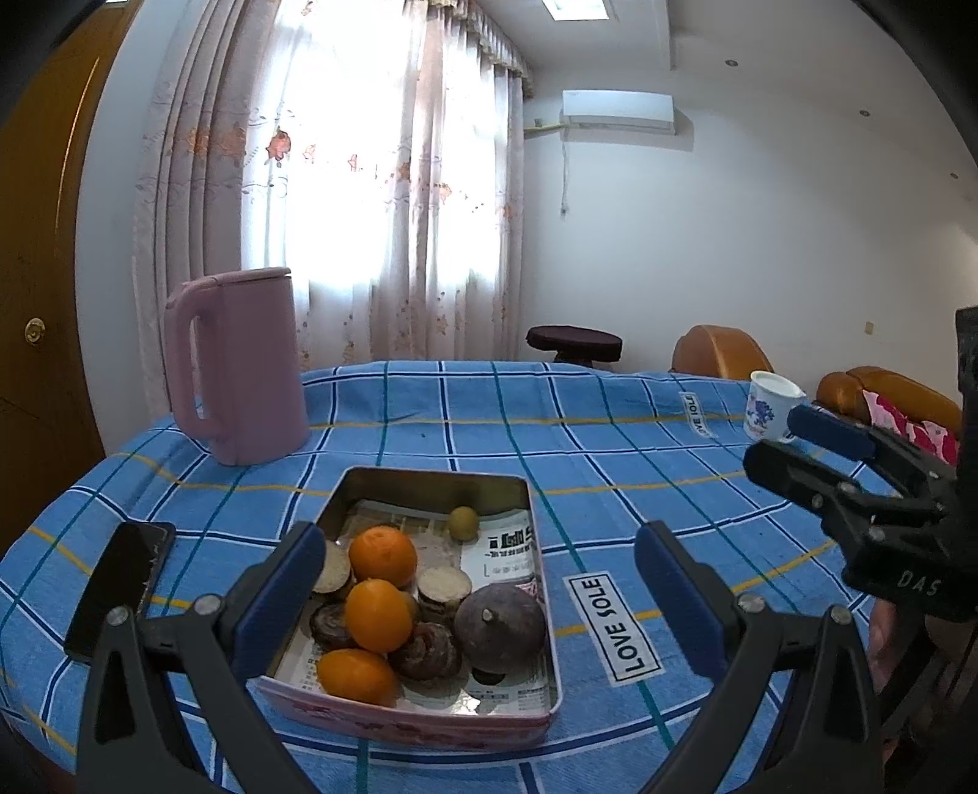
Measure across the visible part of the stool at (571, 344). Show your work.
Actual span: about 58.2 cm
Edges: (526, 337), (620, 352)
Apparent span = sqrt((620 - 526)^2 + (352 - 337)^2) = 95 px
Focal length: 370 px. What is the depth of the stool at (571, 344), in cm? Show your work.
Depth = focal length * actual span / apparent span = 370 * 58.2 / 95 = 226.7 cm
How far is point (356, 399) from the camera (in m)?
0.50
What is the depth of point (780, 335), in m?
1.96
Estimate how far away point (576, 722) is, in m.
0.14
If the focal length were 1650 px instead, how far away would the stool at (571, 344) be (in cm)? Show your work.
Depth = focal length * actual span / apparent span = 1650 * 58.2 / 95 = 1010.8 cm
